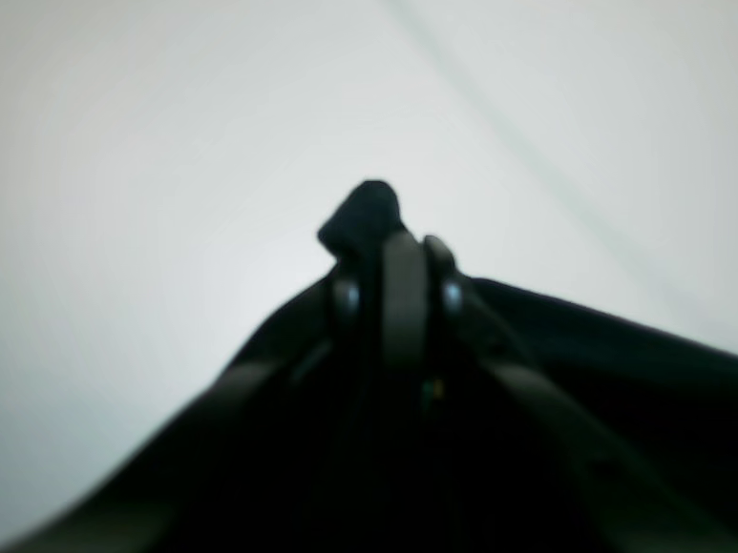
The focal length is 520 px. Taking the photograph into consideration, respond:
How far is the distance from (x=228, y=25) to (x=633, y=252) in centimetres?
22.7

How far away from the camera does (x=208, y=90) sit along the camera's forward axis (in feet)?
0.81

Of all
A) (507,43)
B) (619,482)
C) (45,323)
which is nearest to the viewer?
(619,482)

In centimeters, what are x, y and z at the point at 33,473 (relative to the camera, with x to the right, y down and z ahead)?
(-10.9, 6.4, 16.8)

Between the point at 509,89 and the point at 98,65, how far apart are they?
200mm

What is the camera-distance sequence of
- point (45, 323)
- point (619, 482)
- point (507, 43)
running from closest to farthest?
1. point (619, 482)
2. point (45, 323)
3. point (507, 43)

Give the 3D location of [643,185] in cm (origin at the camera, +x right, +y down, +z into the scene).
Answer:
(13.9, -4.6, 26.0)

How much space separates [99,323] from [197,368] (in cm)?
4.0

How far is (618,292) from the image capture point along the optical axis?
9.07 inches

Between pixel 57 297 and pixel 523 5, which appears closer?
pixel 57 297

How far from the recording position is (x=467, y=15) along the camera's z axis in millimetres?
296

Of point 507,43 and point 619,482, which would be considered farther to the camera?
point 507,43

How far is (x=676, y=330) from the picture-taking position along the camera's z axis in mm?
227

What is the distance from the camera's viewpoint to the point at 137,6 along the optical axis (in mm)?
263

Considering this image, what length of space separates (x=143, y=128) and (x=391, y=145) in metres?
0.11

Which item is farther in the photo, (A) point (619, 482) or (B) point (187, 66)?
(B) point (187, 66)

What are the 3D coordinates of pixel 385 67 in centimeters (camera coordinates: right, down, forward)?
(0.9, -10.7, 27.0)

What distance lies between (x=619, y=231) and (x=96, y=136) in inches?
9.43

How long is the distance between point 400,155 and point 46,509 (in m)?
0.20

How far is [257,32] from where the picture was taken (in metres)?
0.27

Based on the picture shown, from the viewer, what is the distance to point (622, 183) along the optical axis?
259mm

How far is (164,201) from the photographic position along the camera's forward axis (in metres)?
0.22

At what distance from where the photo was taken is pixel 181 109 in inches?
9.46
